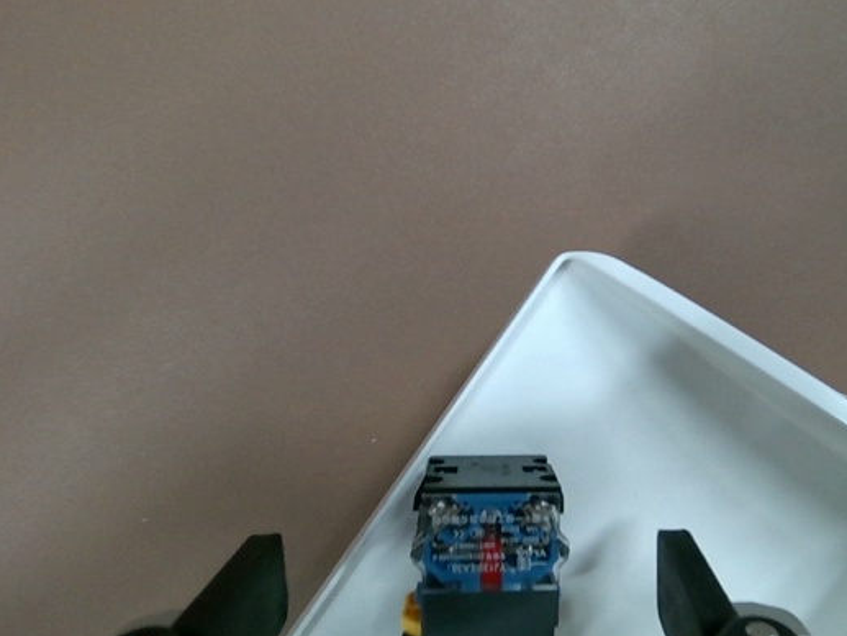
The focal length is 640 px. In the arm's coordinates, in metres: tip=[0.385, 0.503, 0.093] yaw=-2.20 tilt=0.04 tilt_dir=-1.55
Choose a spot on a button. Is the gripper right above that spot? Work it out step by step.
Button: at (487, 551)
Spot straight below the gripper: (472, 546)
Error right in the picture ≈ 0.003 m
Error up in the picture ≈ 0.007 m
Picture right, in the arm's axes = (cos(yaw), sin(yaw)) = (cos(-2.20), sin(-2.20)) = (-0.589, -0.808)
Picture up, in the arm's axes = (-sin(yaw), cos(yaw)) = (0.808, -0.589)
Move = error right * picture right + error up * picture up = 0.003 * (-0.589, -0.808) + 0.007 * (0.808, -0.589) = (0.004, -0.007) m
New position = tip + move = (0.385, 0.503) + (0.004, -0.007) = (0.389, 0.496) m
Length of the move = sqrt(0.004^2 + (-0.007)^2) = 0.008 m
Lined up (within 0.02 m)? 0.008 < 0.02, so yes
